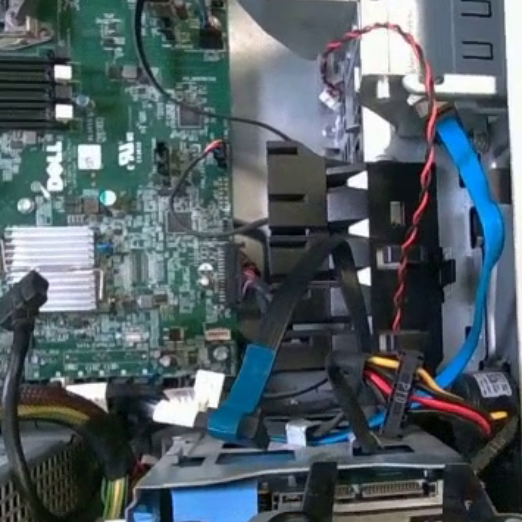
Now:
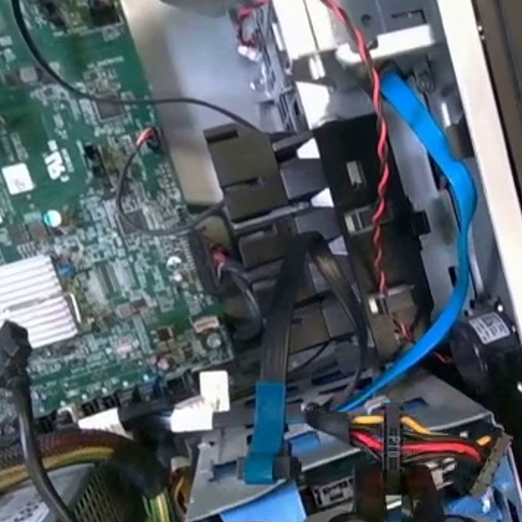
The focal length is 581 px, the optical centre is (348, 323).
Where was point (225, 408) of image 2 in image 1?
[213, 405]
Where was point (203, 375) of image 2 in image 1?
[200, 374]
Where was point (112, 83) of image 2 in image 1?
[200, 97]
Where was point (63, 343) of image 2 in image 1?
[79, 315]
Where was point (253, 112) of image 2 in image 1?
[318, 150]
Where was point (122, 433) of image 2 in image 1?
[104, 407]
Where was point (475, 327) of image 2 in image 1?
[479, 381]
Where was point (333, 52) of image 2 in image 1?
[401, 77]
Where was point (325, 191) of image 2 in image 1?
[364, 222]
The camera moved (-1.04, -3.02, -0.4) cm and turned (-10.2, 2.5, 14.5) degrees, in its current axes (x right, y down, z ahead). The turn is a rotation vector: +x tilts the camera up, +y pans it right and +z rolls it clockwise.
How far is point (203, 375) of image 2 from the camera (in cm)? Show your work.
Match in image 1: (200, 374)
Lens distortion: small
Without the rotation = (200, 374) rotated by (10.2, -2.5, -14.5) degrees = (178, 310)
Parallax in y = 310 - 375 = -65 px
Pixels from centre = 310 - 323 = -13 px
Depth = (focal length * move down - pixels from centre * move ahead) / parallax = (581 * (-3.02) - (-13) * (-0.4)) / (-65) = (-1754.62 - 5.2) / (-65) = -1759.82 / (-65) = 27.1 cm
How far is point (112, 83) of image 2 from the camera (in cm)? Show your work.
Match in image 1: (200, 97)
Lens distortion: small
Without the rotation = (200, 97) rotated by (10.2, -2.5, -14.5) degrees = (88, 19)
Parallax in y = 19 - 83 = -64 px
Pixels from centre = 19 - 323 = -304 px
Depth = (focal length * move down - pixels from centre * move ahead) / parallax = (581 * (-3.02) - (-304) * (-0.4)) / (-64) = (-1754.62 - 121.6) / (-64) = -1876.22 / (-64) = 29.3 cm
